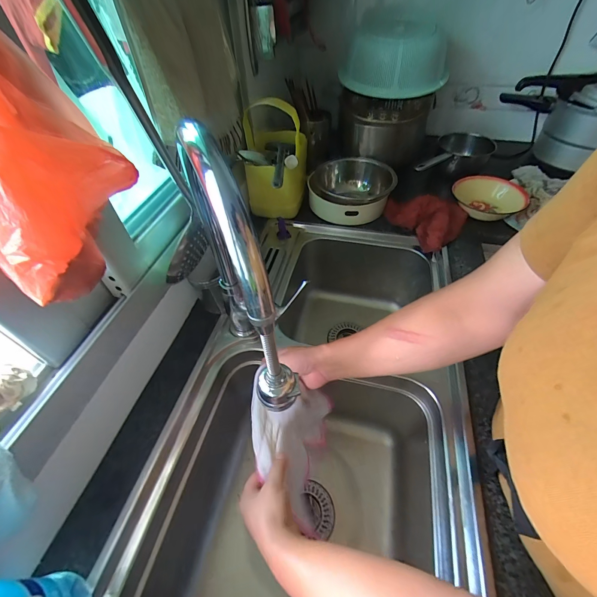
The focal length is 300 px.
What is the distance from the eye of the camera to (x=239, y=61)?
0.61 metres

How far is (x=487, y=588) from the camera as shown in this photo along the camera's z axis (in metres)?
0.32

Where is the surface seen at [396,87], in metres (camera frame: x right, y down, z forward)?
(0.234, -0.501, 0.705)

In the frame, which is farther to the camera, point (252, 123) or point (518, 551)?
point (252, 123)

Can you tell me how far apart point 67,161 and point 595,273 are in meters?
0.38

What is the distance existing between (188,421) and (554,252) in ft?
1.65

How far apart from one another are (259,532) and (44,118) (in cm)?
46.1

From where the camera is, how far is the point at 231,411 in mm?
617

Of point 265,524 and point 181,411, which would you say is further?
point 181,411

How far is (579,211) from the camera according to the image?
0.22m

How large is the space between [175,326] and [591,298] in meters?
0.55

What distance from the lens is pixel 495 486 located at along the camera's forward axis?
0.38 meters

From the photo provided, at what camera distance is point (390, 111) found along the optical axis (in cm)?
72.0

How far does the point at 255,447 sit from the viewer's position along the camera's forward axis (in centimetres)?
42.4

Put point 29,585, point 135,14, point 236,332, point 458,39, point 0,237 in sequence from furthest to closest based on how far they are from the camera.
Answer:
point 458,39
point 236,332
point 135,14
point 29,585
point 0,237

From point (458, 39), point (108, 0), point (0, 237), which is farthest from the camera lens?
point (458, 39)

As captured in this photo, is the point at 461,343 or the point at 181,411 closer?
the point at 461,343

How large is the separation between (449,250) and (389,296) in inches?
7.67

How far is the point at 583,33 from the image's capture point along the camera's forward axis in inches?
29.36

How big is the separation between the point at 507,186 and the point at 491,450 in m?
0.68

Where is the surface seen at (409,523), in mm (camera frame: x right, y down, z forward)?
(189, 381, 502)

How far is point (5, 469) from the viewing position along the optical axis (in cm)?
28.2

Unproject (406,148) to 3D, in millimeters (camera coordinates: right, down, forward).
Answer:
(306, -425, 842)
